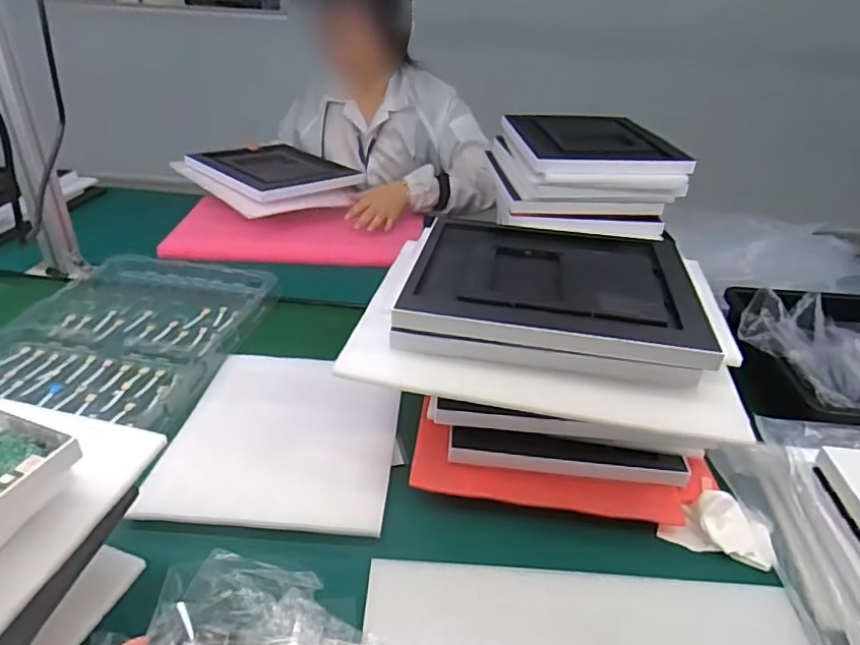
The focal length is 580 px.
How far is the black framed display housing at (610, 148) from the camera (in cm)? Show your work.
Opposite edges: (518, 153), (690, 155)
Actual span ~ 29.6 cm
Apparent span = sqrt((690 - 518)**2 + (155 - 153)**2) = 172 px
Depth = focal length * actual span / apparent span = 580 * 29.6 / 172 = 99.8 cm
